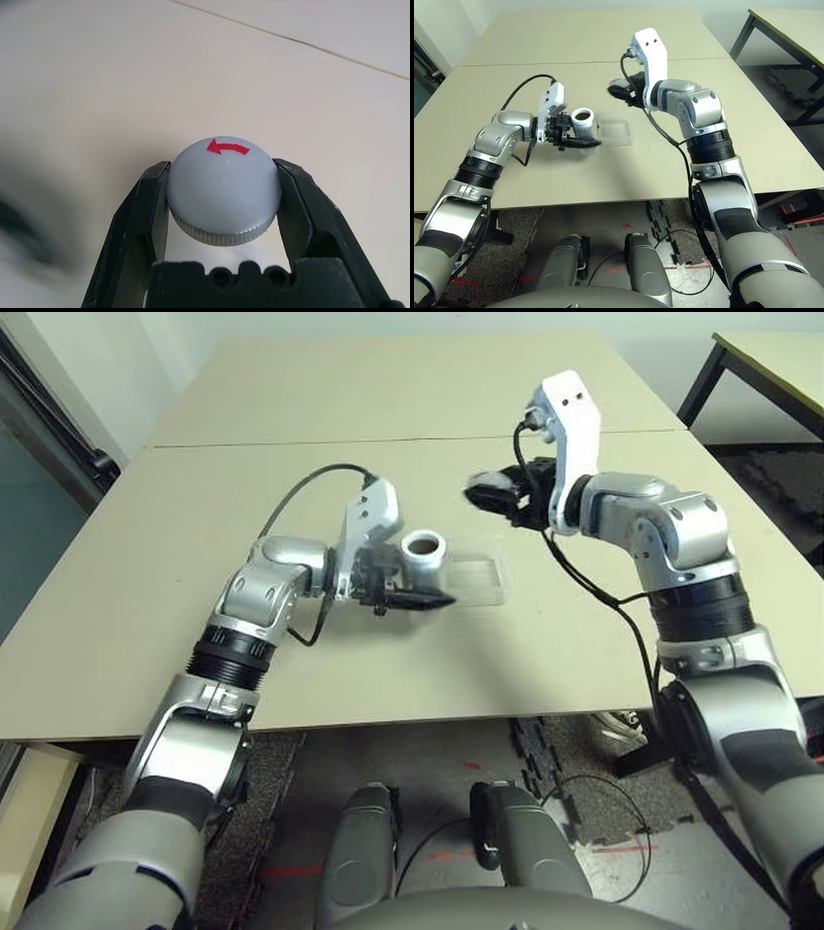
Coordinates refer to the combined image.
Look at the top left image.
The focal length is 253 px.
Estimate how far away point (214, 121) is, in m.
0.29
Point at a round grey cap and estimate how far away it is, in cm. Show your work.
Pixel: (224, 189)
Edges: (167, 191), (281, 191)
Apparent size = 281 − 167 = 114 px
Physical size ≈ 5.0 cm
Distance from the camera = focal length × physical size / apparent size = 253 × 5.0 / 114 = 11.1 cm
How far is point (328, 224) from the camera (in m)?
0.08
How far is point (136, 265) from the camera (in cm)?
7.6
